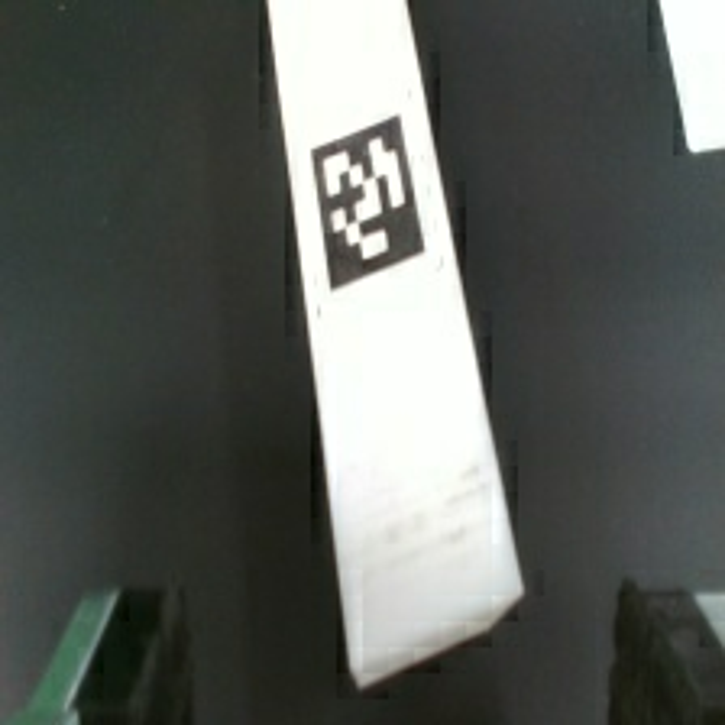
Estimate how far the surface at (27, 30) lies from the surface at (580, 519) in the physical scene.
They're about 180 millimetres apart.
is the surface at (189, 347) nearer to camera compared to the surface at (457, 610)
no
how far is the surface at (457, 610) from the surface at (635, 461) in real life
Roughly 61 millimetres in a straight line.
quick check: the surface at (635, 461) or the surface at (338, 302) closer to cam?
Should be the surface at (338, 302).
